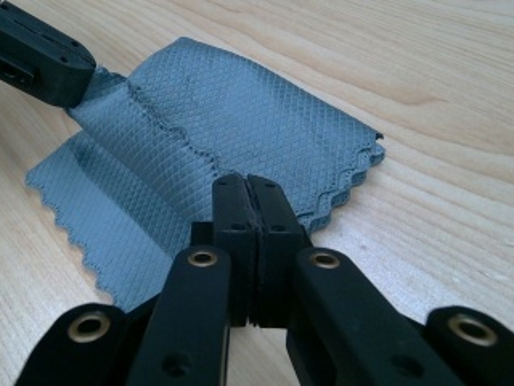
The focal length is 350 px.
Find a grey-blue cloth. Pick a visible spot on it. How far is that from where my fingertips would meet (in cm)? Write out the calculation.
Where the fingertips would meet: at (242, 213), depth ≈ 11.2 cm
Grey-blue cloth: at (201, 118), depth ≈ 14.9 cm
Forward = object depth - fingertip depth = 14.9 - 11.2 = 3.7 cm
Right of the fingertips ≈ -1.4 cm
Down from the fingertips ≈ -3.8 cm
Straight-line distance = √(forward² + right² + down²) = √(3.7² + (-1.4)² + (-3.8)²) = 5.5 cm
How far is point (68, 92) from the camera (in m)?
0.14
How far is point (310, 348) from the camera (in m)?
0.07
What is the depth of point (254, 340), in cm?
12.3
